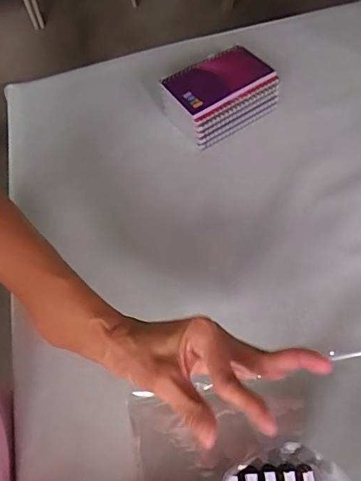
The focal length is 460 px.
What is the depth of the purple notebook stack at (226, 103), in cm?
60.7
